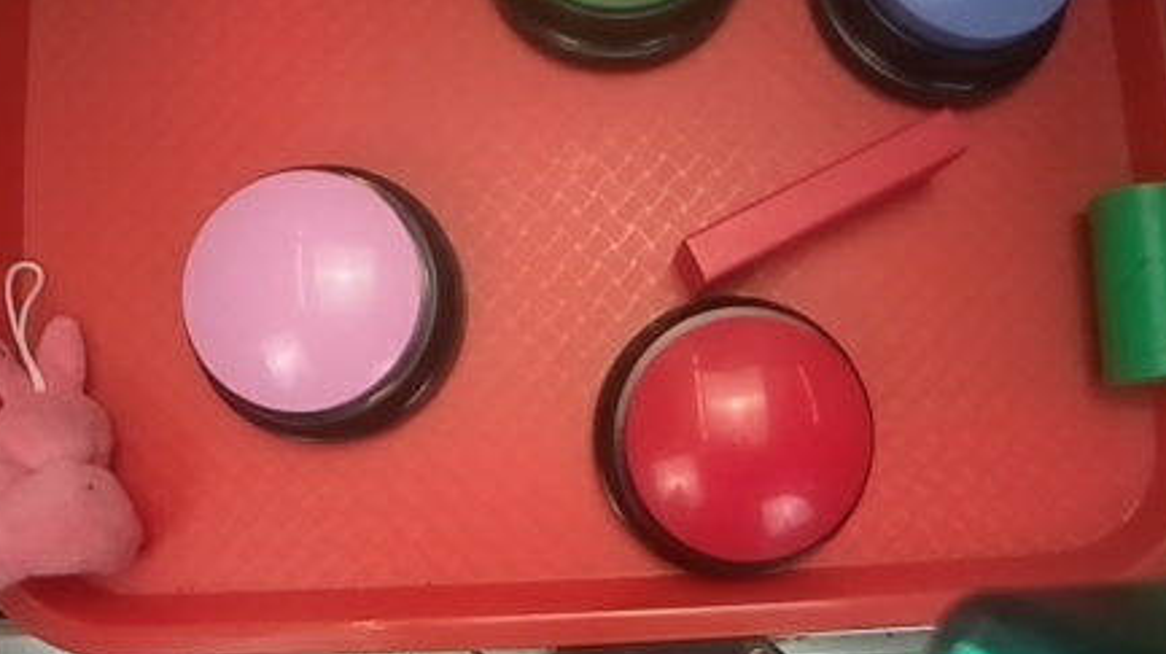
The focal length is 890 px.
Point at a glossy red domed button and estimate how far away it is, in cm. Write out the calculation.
Position in the image: (739, 431)
Edge pixels: (614, 502), (857, 373)
Span in pixels = √((857 - 614)² + (502 - 373)²) = 275 px
Real span ≈ 8.2 cm
Distance from the camera = focal length × real span / span in pixels = 890 × 8.2 / 275 = 26.5 cm
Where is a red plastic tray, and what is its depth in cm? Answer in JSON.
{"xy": [539, 57], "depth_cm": 29.5}
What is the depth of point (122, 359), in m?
0.289
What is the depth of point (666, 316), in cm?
27.0
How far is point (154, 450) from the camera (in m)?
0.287
